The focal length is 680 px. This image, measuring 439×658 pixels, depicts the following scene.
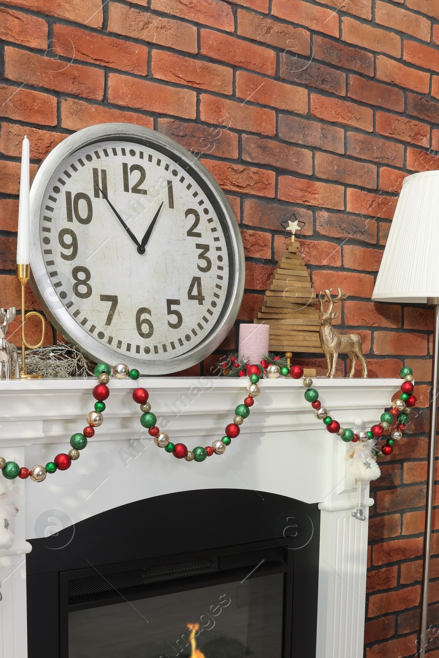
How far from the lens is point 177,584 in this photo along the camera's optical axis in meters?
1.54

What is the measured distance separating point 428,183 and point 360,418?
712 mm

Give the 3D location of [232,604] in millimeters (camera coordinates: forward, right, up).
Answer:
(1668, 35, -701)

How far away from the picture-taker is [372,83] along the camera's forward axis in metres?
2.26

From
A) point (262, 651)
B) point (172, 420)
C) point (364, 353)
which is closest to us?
point (172, 420)

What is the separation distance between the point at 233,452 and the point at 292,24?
1242mm

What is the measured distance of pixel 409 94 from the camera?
239cm

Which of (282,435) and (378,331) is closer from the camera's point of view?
(282,435)

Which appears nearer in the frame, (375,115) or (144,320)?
(144,320)

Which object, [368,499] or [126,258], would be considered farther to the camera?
[368,499]

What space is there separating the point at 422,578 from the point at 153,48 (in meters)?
1.74

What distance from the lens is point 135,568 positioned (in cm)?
146

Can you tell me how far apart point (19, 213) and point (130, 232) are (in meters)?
0.33

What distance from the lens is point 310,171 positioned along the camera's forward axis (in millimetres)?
2071

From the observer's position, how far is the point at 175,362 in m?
1.58

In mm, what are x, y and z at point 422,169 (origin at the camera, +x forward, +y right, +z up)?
(2444, 686, 532)

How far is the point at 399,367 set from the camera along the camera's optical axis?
232cm

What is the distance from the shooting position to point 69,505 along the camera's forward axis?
1.33 meters

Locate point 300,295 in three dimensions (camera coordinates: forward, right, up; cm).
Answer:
(185, 21, 9)

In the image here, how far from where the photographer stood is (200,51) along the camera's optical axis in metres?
1.84

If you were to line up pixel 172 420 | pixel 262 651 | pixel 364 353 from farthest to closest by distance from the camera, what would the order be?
pixel 364 353 → pixel 262 651 → pixel 172 420

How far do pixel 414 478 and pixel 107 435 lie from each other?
1380mm

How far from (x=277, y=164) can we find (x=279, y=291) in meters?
0.39
